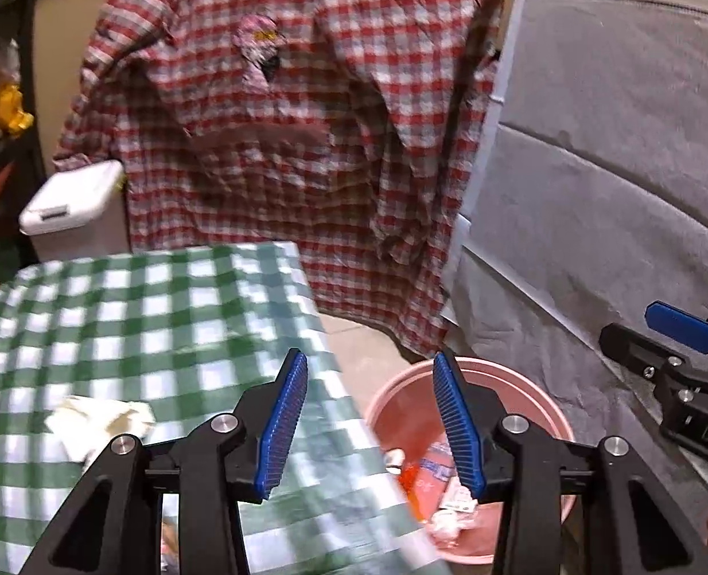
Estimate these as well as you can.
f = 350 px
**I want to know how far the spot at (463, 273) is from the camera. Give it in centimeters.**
Close to 52.7 cm.

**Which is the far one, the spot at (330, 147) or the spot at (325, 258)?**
The spot at (325, 258), I'd say.

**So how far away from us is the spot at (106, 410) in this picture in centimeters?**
It's about 22.2 cm away.

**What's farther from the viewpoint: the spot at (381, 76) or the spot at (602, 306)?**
Probably the spot at (381, 76).

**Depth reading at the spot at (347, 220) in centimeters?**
Looks like 70.6 cm.

